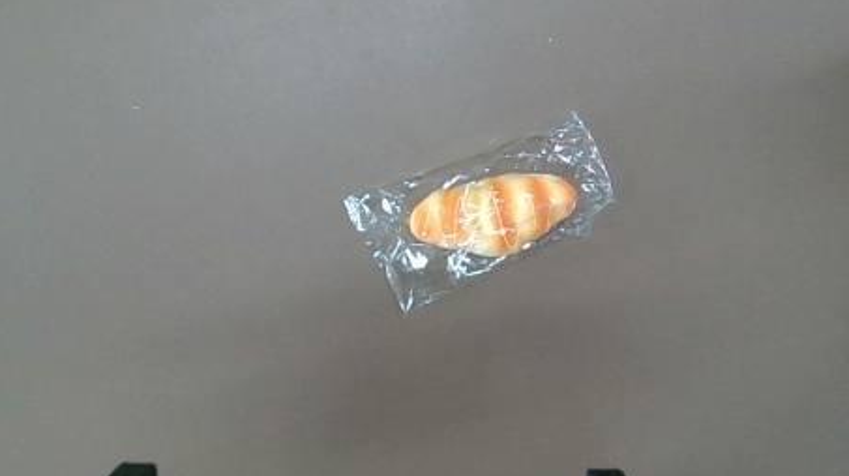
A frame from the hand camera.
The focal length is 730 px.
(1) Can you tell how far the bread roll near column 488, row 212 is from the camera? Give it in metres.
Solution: 0.595 metres.
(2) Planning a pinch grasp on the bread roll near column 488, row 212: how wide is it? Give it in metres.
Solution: 0.065 metres, roughly.
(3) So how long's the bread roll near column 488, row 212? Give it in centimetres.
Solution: Approximately 13.9 centimetres.
